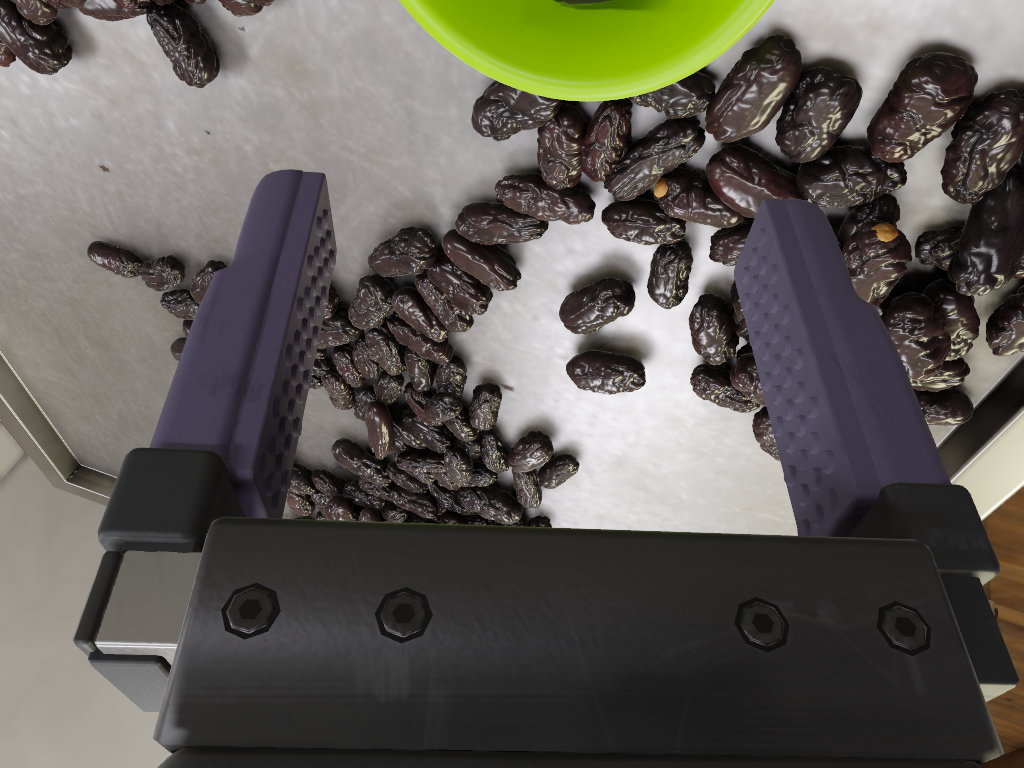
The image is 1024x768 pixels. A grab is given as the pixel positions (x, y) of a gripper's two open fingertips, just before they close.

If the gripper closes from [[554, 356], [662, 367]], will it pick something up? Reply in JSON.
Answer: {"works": true}

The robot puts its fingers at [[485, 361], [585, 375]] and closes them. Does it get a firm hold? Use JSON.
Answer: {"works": false, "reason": "finger_hits_object"}

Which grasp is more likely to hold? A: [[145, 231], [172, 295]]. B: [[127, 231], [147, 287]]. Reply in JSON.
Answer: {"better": "B", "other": "blocked"}

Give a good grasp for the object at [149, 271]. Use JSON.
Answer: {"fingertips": [[92, 220], [127, 279]]}

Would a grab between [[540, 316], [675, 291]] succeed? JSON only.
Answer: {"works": false, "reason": "blocked"}

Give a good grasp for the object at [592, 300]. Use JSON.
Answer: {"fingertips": [[567, 268], [627, 323]]}

